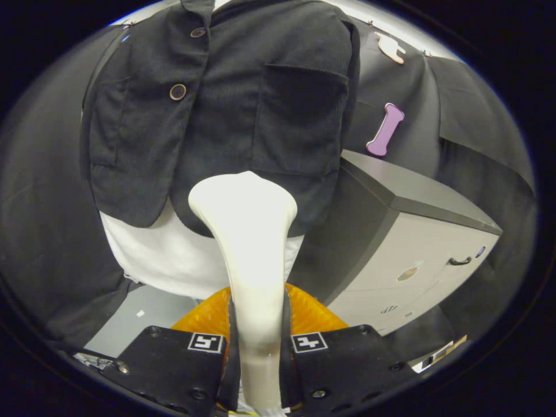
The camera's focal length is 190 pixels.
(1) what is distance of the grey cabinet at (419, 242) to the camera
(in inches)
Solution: 7.5 in
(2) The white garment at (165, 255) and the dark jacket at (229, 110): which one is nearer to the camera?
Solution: the dark jacket
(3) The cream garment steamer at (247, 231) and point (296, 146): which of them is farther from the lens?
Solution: point (296, 146)
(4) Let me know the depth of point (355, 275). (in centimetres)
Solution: 21.9 cm
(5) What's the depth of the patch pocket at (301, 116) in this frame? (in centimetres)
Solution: 18.0 cm
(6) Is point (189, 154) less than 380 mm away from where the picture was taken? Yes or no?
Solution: yes
